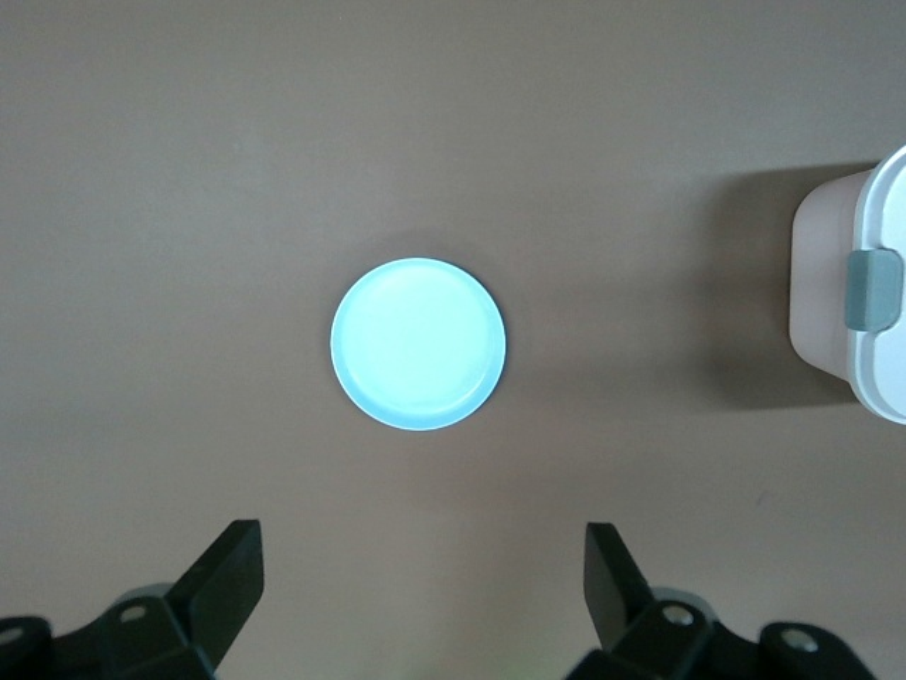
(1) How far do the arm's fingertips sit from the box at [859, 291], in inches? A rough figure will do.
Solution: 18 in.
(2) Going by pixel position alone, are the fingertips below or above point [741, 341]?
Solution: Below.
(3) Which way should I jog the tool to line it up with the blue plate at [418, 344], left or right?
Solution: Left.
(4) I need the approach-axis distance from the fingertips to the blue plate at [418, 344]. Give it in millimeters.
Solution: 438 mm.
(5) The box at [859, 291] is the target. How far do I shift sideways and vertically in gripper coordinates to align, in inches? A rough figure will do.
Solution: Right 13 in; up 3 in.
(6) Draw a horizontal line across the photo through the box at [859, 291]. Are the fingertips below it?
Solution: Yes.
